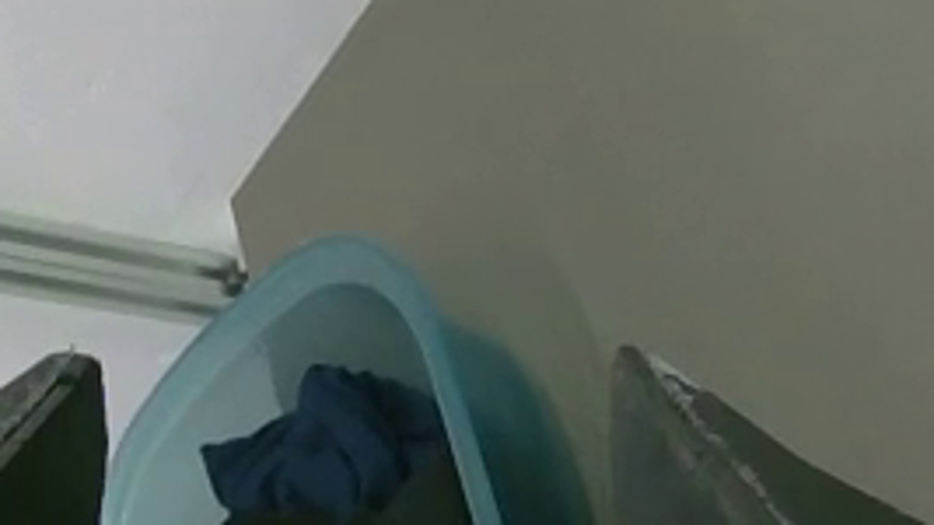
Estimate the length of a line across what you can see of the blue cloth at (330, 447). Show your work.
True span ≈ 8.4 cm
Edges: (242, 513), (411, 388)
Apparent span = √((411 - 242)² + (513 - 388)²) = 210 px
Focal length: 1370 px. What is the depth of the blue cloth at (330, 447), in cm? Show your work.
Depth = focal length · true span / apparent span = 1370 · 8.4 / 210 = 54.8 cm
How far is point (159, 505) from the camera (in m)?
0.569
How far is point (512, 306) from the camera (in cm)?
50.9
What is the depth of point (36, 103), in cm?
63.9
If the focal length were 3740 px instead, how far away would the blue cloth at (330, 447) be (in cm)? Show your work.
Depth = focal length · true span / apparent span = 3740 · 8.4 / 210 = 149.6 cm
